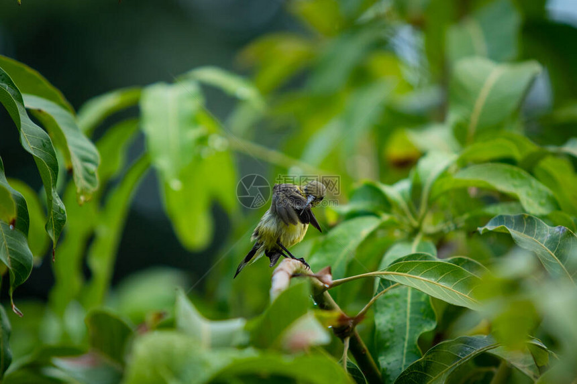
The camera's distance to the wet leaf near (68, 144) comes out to 431 mm.
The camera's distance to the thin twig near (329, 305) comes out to 359 mm.
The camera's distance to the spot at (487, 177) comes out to 462 mm.
